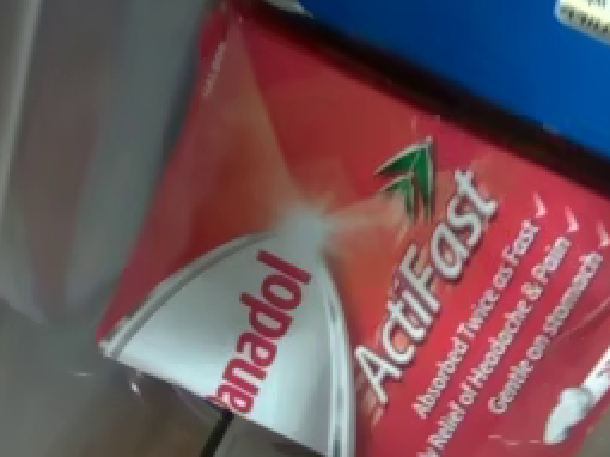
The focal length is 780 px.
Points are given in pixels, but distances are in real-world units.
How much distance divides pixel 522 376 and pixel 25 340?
0.14m

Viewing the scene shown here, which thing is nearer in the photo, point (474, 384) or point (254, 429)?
point (474, 384)

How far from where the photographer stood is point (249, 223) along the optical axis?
0.12 m

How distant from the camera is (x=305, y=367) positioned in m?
0.13

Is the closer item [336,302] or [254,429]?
[336,302]

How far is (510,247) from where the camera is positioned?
0.361ft

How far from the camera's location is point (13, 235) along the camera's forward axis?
0.19 meters

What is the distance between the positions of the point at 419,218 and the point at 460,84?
20 millimetres

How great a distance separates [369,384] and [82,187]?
0.282 feet

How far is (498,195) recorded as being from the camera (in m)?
0.11

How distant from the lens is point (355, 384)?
0.12 metres

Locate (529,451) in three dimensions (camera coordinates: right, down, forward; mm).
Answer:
(36, 36, 123)

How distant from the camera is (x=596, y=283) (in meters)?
0.11

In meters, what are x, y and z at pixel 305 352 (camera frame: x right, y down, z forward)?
(0.000, 0.020, 0.125)

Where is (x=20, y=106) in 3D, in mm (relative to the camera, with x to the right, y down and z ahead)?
(-62, -26, 170)

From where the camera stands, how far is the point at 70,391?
205 millimetres

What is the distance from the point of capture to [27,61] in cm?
16.5

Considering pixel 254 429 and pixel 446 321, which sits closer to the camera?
pixel 446 321

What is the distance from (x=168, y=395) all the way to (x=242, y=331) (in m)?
0.08
